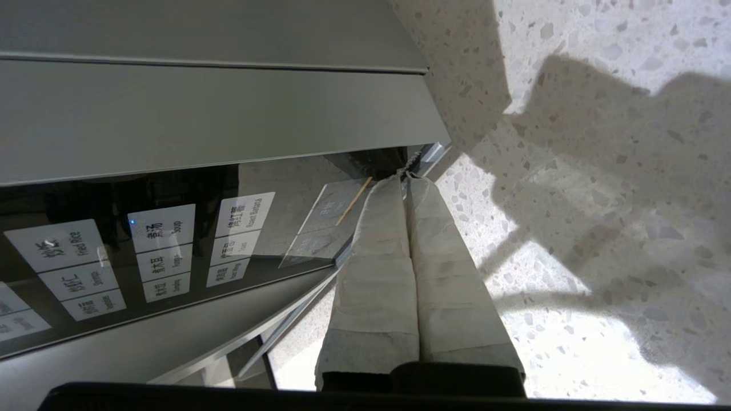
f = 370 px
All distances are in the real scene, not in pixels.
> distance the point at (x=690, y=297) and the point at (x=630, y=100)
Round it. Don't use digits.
six centimetres
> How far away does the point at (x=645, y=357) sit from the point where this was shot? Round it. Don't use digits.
twelve centimetres
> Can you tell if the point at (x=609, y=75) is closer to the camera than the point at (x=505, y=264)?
yep
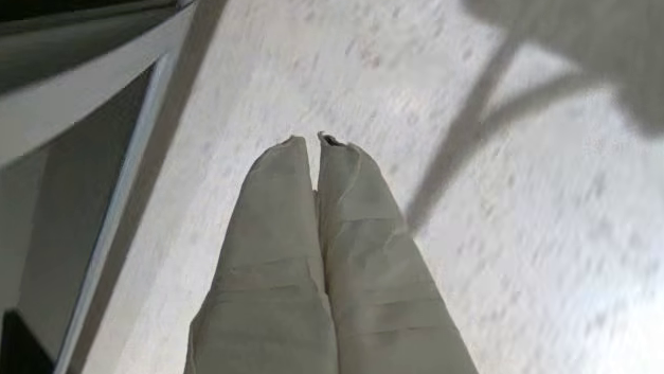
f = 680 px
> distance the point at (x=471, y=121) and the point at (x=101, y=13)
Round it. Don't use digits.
twelve centimetres
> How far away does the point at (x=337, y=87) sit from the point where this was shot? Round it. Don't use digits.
twenty-six centimetres
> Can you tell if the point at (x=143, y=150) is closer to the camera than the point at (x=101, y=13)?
nope
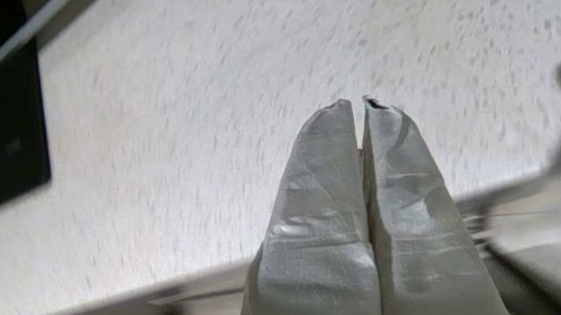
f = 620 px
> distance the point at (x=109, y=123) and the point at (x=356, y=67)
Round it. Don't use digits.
twenty centimetres
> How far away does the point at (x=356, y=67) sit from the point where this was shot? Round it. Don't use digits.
thirty-three centimetres
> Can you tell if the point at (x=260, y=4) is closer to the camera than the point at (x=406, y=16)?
nope
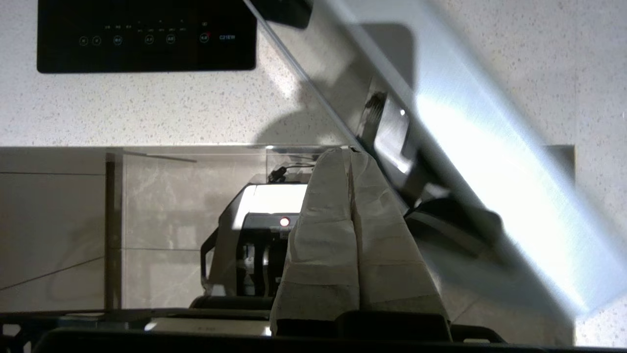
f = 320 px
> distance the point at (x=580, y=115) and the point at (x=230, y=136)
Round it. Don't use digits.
forty-four centimetres
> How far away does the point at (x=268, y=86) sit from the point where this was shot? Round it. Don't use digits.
forty-one centimetres
